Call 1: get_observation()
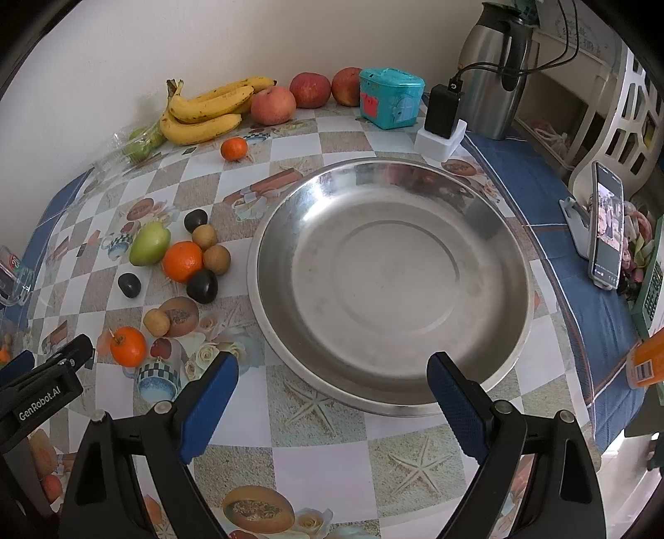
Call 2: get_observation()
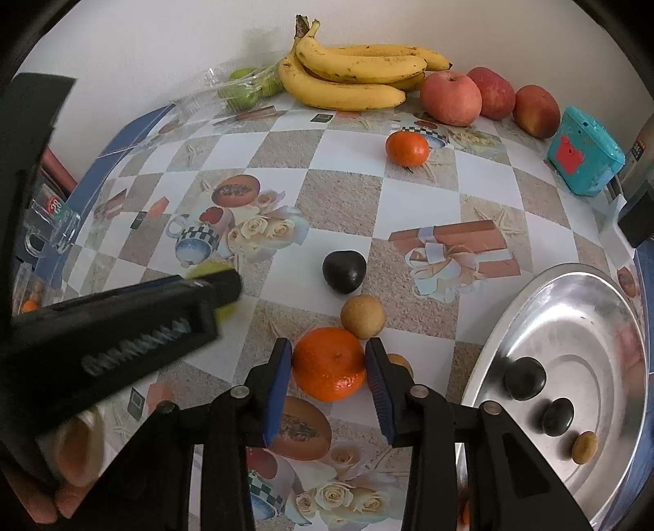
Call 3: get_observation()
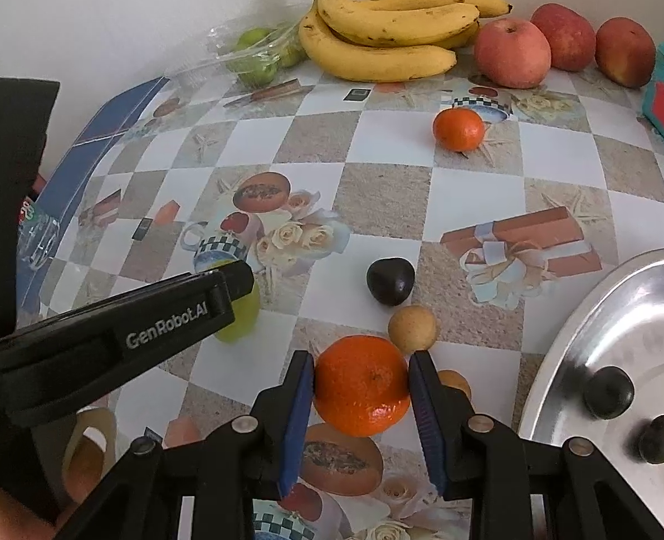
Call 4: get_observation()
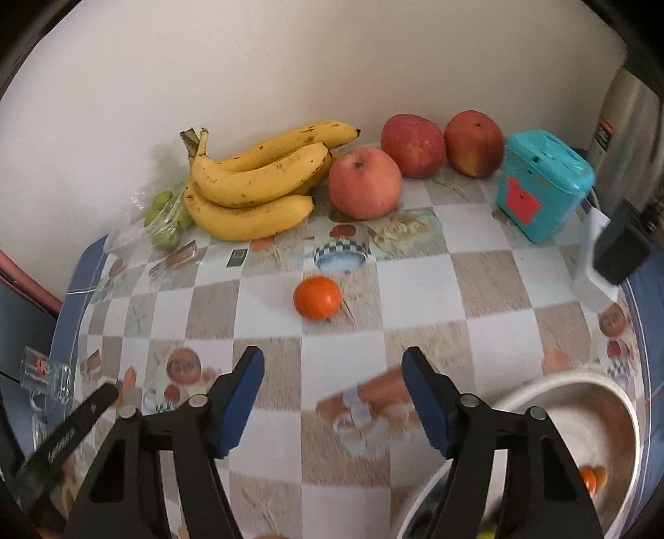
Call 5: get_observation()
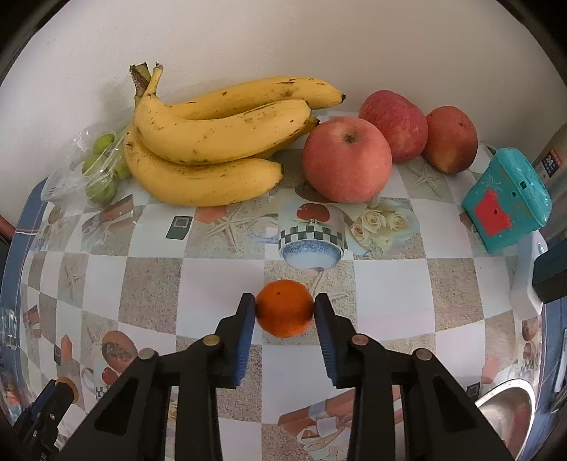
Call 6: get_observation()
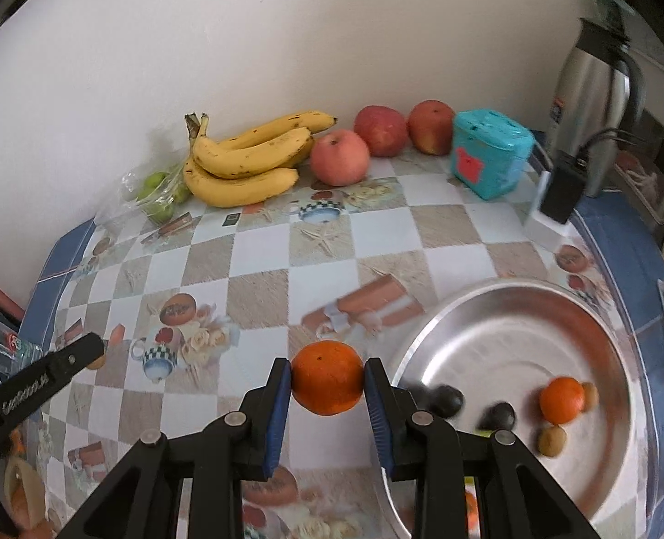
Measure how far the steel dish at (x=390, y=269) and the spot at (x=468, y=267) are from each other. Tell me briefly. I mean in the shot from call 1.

Close to 7.6 cm.

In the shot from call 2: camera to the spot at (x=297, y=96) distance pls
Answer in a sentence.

I'd estimate 25.0 cm.

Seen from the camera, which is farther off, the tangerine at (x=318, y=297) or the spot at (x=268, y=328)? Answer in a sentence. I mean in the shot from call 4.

The spot at (x=268, y=328) is deeper.

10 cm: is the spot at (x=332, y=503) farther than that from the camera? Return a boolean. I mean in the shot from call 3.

True

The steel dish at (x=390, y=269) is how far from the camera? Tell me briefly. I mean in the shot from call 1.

Estimated at 21.5 cm.

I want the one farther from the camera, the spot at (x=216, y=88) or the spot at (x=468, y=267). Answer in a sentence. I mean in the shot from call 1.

The spot at (x=216, y=88) is more distant.

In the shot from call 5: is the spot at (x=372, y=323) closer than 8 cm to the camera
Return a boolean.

False

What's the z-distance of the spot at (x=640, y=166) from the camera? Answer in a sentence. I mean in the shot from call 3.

It's 18.0 cm away.

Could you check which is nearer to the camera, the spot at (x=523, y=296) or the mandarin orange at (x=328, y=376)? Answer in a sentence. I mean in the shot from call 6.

I'd say the mandarin orange at (x=328, y=376).

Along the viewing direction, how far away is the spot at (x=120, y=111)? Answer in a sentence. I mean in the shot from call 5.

The depth is 21.0 cm.

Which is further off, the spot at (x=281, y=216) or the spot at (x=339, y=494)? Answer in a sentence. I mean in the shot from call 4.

The more distant is the spot at (x=281, y=216).

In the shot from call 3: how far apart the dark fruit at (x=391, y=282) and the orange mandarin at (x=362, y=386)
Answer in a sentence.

They're about 7.7 cm apart.

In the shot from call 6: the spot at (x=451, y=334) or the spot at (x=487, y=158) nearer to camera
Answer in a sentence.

The nearer one is the spot at (x=451, y=334).

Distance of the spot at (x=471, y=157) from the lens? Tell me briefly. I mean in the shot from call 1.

29.8 cm.

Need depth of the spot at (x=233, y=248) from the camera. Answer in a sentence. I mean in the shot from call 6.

The depth is 30.9 cm.

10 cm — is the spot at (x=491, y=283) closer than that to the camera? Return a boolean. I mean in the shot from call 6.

False

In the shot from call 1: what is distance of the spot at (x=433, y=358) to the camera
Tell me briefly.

Looks like 10.3 cm.

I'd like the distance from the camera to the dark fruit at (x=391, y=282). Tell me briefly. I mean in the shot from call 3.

Maybe 18.5 cm.

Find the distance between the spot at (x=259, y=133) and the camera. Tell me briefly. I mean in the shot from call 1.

About 33.3 cm.

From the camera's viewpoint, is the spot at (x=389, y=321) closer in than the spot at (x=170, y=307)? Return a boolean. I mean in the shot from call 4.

True

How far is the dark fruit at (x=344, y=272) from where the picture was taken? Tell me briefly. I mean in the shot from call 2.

15.1 cm from the camera.

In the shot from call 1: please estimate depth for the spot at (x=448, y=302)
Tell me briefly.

Looks like 19.8 cm.

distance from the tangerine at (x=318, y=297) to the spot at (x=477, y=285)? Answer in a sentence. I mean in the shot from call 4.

They're about 13.4 cm apart.

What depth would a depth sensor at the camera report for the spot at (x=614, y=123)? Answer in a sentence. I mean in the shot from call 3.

It's 20.4 cm away.

